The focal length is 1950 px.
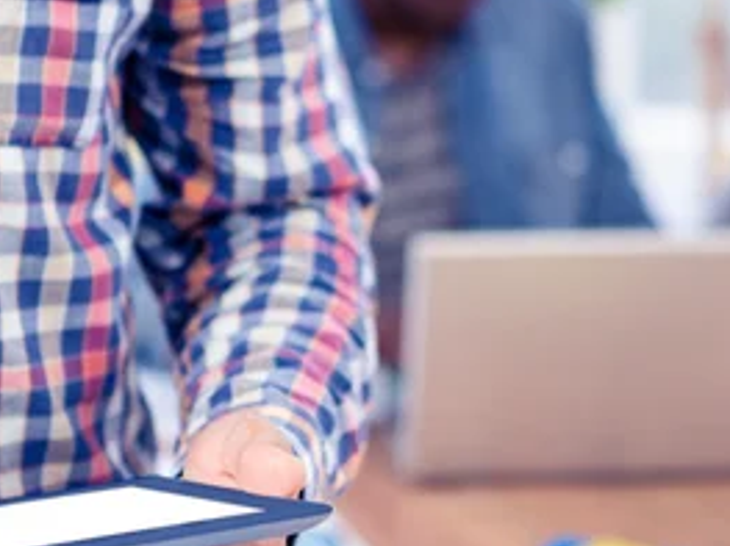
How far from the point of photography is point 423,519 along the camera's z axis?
77.9 inches

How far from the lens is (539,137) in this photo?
118 inches

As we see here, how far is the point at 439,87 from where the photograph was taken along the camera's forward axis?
2966 millimetres

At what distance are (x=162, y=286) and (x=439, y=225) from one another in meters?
1.77

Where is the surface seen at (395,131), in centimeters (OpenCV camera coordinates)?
(5, -21, 292)

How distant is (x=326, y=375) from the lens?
3.53ft

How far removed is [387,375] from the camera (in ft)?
7.82

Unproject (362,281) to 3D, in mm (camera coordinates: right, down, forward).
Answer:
(-2, 5, 1150)

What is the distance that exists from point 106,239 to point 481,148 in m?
1.92

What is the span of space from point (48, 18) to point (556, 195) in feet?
6.81

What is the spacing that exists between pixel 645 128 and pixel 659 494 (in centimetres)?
256

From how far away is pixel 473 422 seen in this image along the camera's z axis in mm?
2062

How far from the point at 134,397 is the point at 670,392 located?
1.03 metres

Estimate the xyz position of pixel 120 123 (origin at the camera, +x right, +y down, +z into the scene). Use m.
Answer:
(-0.14, -0.09, 1.12)

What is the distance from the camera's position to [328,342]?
109 cm

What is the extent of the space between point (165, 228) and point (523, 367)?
0.90 metres

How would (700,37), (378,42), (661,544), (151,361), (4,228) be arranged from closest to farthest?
(4,228) < (661,544) < (151,361) < (378,42) < (700,37)

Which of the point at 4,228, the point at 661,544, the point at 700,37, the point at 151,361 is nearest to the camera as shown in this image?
the point at 4,228

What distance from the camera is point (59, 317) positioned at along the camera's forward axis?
3.40ft

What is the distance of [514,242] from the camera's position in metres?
1.99

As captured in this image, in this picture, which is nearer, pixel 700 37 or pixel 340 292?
pixel 340 292

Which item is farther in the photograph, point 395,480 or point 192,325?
point 395,480

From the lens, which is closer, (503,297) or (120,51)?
(120,51)
